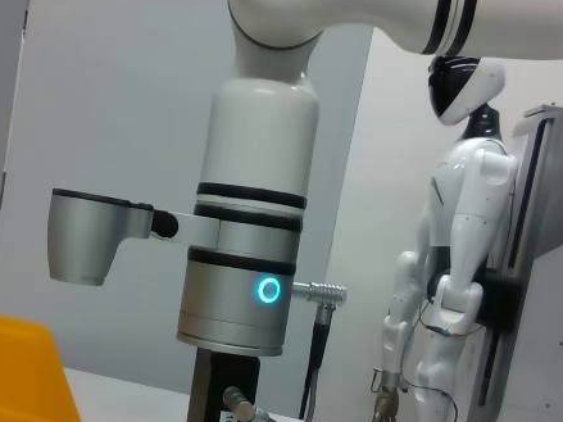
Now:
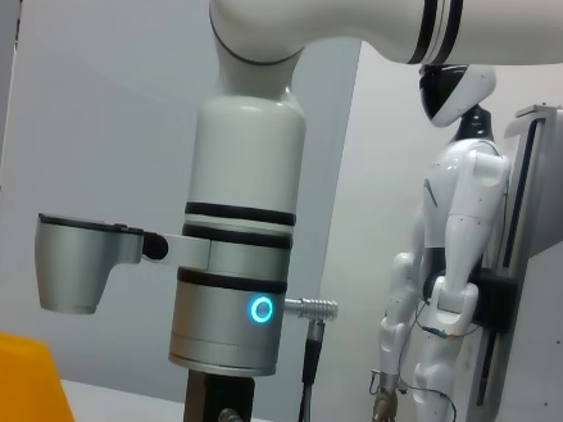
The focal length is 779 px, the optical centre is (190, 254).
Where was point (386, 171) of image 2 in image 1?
[393, 169]
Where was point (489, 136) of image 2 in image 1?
[497, 135]
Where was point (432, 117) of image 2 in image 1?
[440, 115]
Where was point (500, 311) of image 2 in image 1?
[504, 311]
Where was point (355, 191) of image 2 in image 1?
[361, 189]
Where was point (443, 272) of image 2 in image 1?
[447, 271]
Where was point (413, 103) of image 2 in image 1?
[420, 105]
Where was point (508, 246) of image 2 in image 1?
[514, 247]
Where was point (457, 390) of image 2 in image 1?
[459, 390]
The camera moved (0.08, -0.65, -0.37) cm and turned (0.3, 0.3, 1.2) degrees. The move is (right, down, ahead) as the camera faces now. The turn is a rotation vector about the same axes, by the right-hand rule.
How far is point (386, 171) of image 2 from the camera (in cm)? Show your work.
Match in image 1: (393, 169)
Lens distortion: small
Without the rotation = (393, 169) rotated by (-0.3, -0.3, -1.2) degrees = (387, 169)
Parallax in y = 169 - 171 = -2 px, too small to triangulate
Depth by eye ≈ 265.6 cm
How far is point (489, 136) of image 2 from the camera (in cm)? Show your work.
Match in image 1: (497, 135)
Lens distortion: small
Without the rotation = (497, 135) rotated by (-0.3, -0.3, -1.2) degrees = (490, 133)
Parallax in y = 133 - 136 = -3 px, too small to triangulate
Depth by eye ≈ 202.5 cm
